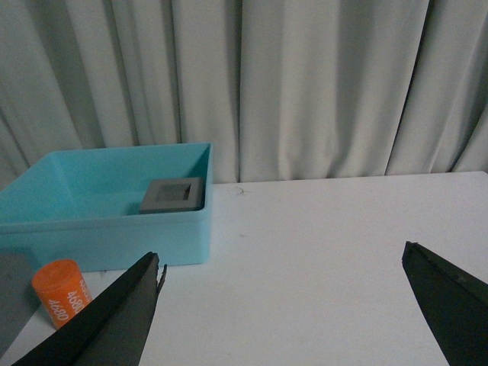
Measured against the claw, the recessed cube lies left.
Only counting the approach direction, the recessed cube is forward of the fingertip plane by 34 cm.
